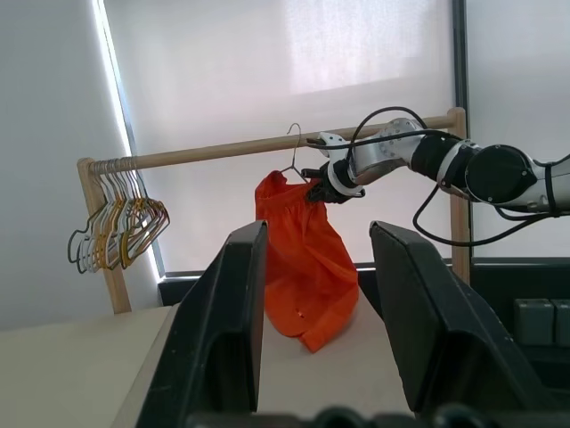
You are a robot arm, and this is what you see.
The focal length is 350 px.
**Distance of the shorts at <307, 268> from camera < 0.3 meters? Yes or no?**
No.

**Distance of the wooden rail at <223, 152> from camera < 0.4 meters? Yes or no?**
No.

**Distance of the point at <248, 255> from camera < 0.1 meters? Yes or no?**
Yes.

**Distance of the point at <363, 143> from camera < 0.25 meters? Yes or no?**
No.

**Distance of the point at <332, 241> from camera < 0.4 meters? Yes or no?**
No.

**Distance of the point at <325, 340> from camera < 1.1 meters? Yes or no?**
Yes.

